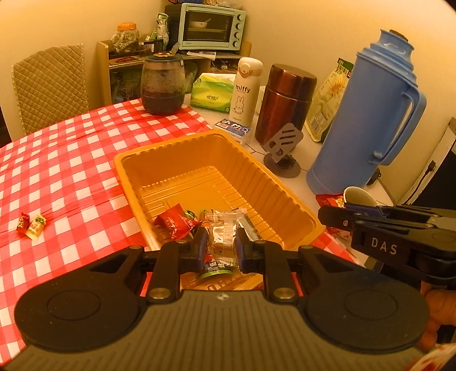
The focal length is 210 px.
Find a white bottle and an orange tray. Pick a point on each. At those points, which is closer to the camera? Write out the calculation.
White bottle: at (247, 79), depth ≈ 47.5 cm
Orange tray: at (205, 170), depth ≈ 41.3 cm
Compare the depths: 41.3 < 47.5
Closer: orange tray
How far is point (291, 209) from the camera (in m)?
0.30
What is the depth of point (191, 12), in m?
0.91
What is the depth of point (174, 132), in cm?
50.0
